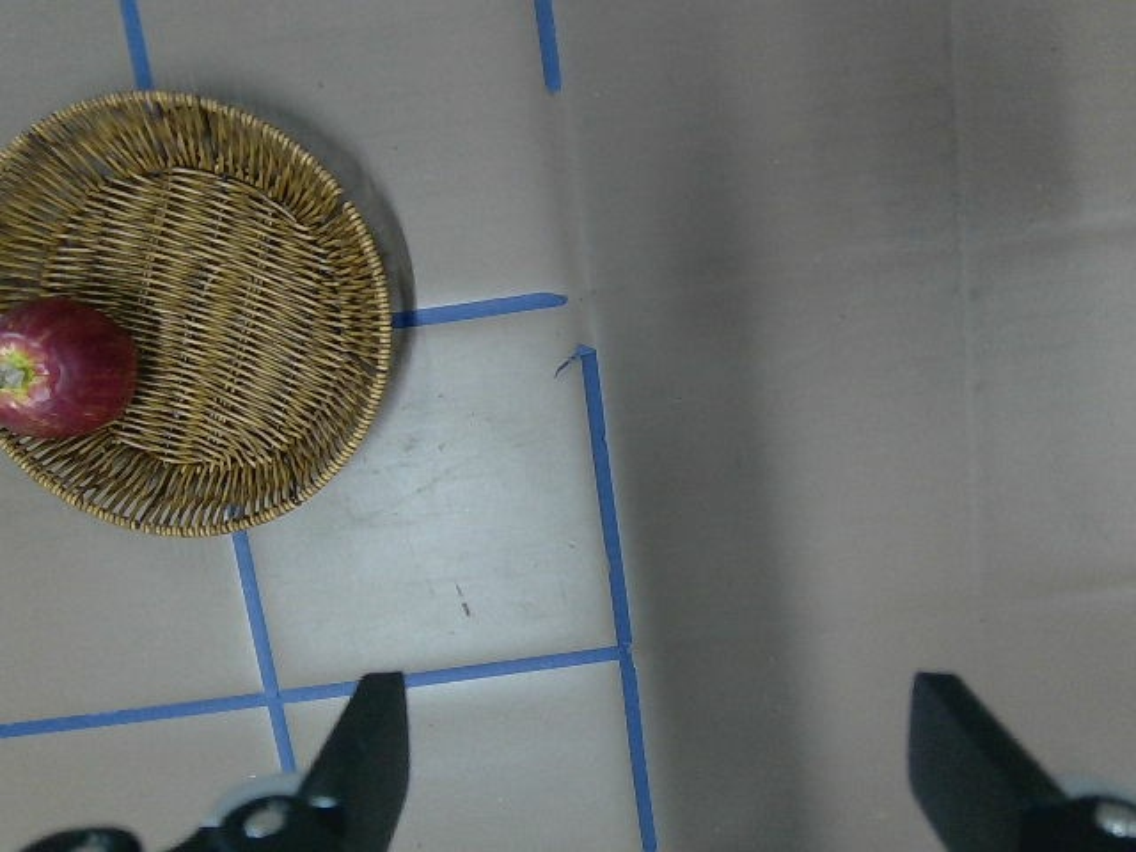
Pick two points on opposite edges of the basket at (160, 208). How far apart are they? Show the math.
True size ≈ 24.8 cm
Opposite edges: (196, 96), (196, 535)
Size in the image = 535 − 96 = 439 px
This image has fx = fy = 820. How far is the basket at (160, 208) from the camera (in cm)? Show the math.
Distance from the camera = focal length × true size ÷ size in the image = 820 × 24.8 ÷ 439 = 46.3 cm
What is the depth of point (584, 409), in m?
0.519
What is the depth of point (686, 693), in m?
0.554
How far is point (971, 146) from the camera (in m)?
0.496
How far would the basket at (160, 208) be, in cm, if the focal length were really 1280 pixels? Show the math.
Distance from the camera = focal length × true size ÷ size in the image = 1280 × 24.8 ÷ 439 = 72.3 cm
